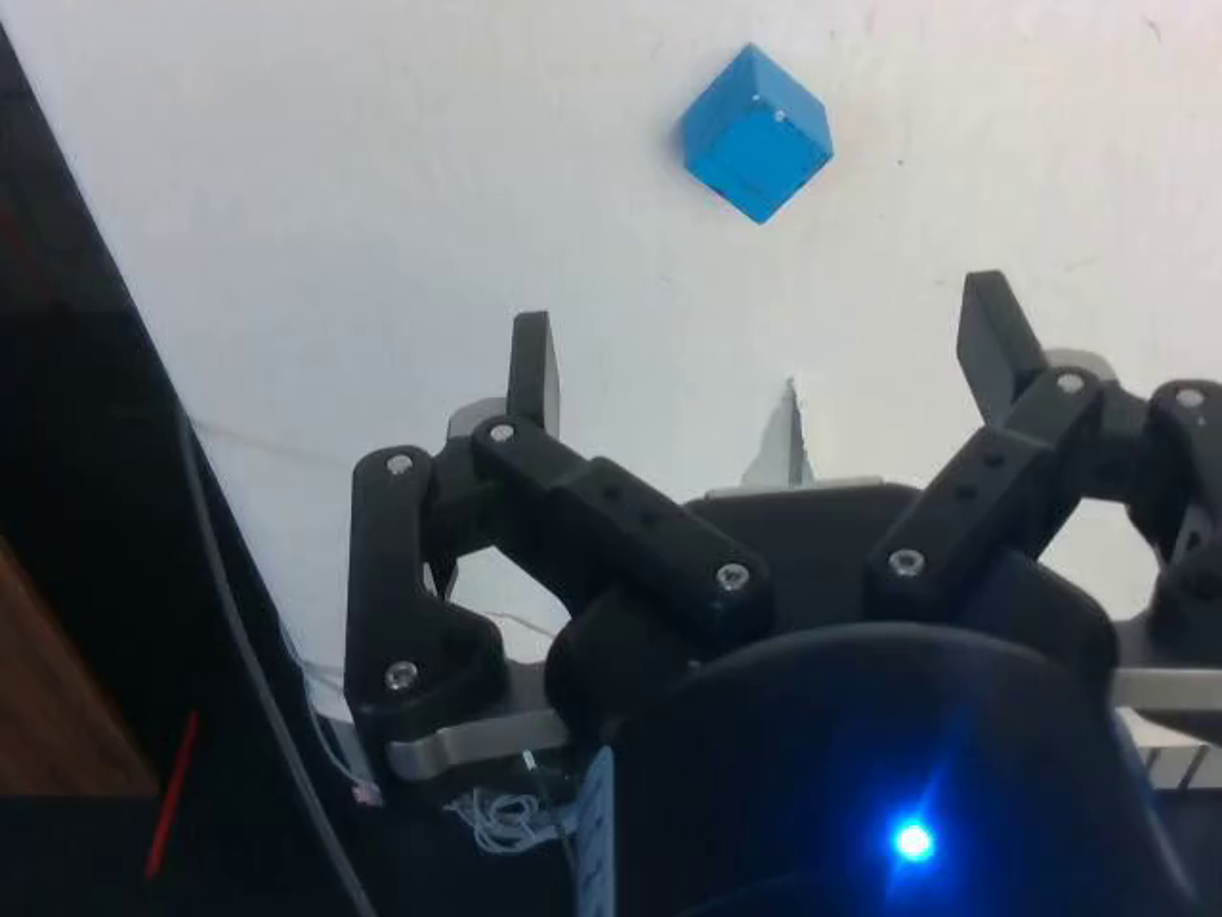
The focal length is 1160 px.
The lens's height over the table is 0.53 m.
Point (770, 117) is 0.05 m above the table.
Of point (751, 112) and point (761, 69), point (751, 112) is higher.
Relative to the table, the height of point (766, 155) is 0.05 m.
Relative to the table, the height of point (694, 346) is 0.00 m.
